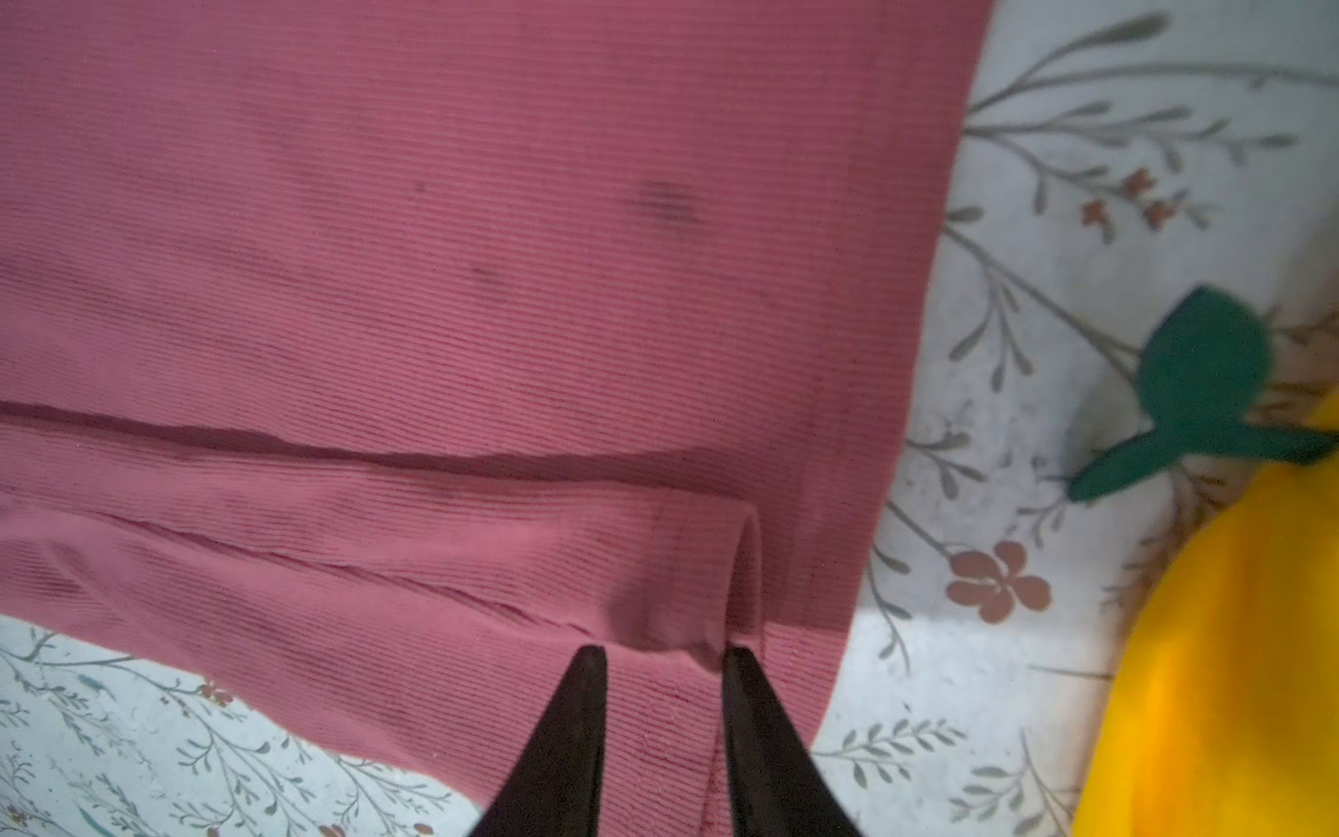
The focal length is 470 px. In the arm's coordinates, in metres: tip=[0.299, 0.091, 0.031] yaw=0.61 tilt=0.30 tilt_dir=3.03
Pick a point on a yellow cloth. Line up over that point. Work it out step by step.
Yellow cloth: at (1215, 759)
Where the gripper would land: (684, 613)
Error right in the picture ≈ 0.097 m
Error up in the picture ≈ -0.002 m
Picture right, in the arm's axes = (cos(yaw), sin(yaw)) = (cos(0.61), sin(0.61)) = (0.820, 0.573)
Picture up, in the arm's axes = (-sin(yaw), cos(yaw)) = (-0.573, 0.820)
Move = error right · picture right + error up · picture up = 0.097 · (0.820, 0.573) + (-0.002) · (-0.573, 0.820) = (0.081, 0.054) m
Target = tip + move = (0.299, 0.091) + (0.081, 0.054) = (0.380, 0.145) m
Length of the move = √(0.081² + 0.054²) = 0.097 m
Lined up before moving (within 0.02 m)? 0.097 ≥ 0.02, so no
